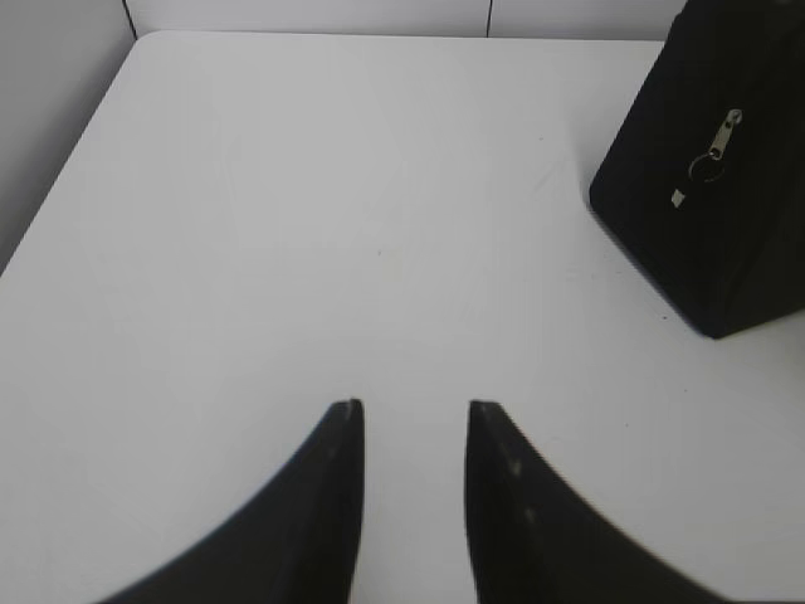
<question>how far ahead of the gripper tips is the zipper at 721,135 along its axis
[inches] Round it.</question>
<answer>11 in</answer>
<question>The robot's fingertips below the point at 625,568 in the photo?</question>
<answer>no</answer>
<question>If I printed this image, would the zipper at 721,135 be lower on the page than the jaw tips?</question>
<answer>no</answer>
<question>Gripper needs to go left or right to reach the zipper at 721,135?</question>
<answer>right</answer>
